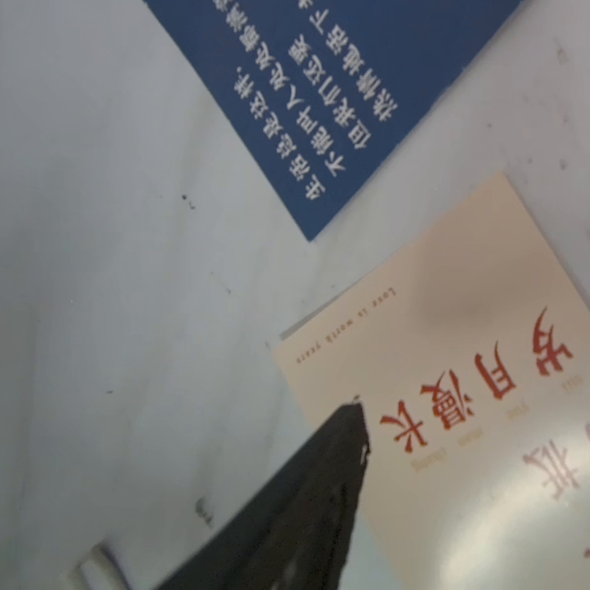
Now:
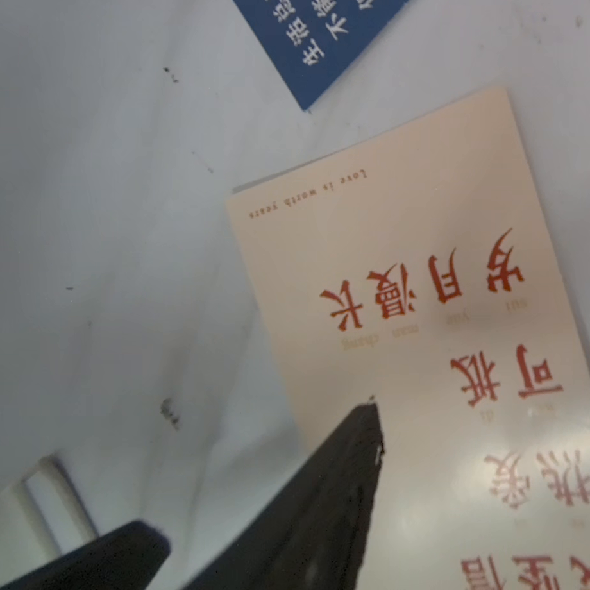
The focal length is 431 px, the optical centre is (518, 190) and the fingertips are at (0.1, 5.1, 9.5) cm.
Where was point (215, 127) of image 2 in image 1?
[230, 253]
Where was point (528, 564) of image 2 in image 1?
out of view
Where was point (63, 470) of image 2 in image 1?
[112, 558]
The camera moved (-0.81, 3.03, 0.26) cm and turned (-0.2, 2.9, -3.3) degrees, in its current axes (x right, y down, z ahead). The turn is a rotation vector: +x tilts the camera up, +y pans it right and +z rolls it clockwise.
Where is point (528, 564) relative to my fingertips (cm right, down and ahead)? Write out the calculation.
In image 1: out of view, so can't triangulate
Depth by eye: about 11.6 cm
Right of the camera: about 0.3 cm
Down from the camera: about 9.4 cm
From the fingertips = (right, down, depth) - fingertips = (0.3, 9.4, 11.6) - (0.1, 5.1, 9.5) = (0.2, 4.3, 2.1) cm
If I closed now, would that point be between the fingertips? no
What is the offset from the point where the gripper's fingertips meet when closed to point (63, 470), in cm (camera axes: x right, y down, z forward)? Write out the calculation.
In image 1: (112, 558)
Lens distortion: small, but non-square pixels can throw off triangulation
Depth by eye: about 16.9 cm
Right of the camera: about -17.9 cm
Down from the camera: about 10.3 cm
From the fingertips = (right, down, depth) - fingertips = (-17.9, 10.3, 16.9) - (0.1, 5.1, 9.5) = (-18.0, 5.2, 7.4) cm
If I closed now, would that point be between the fingertips? no
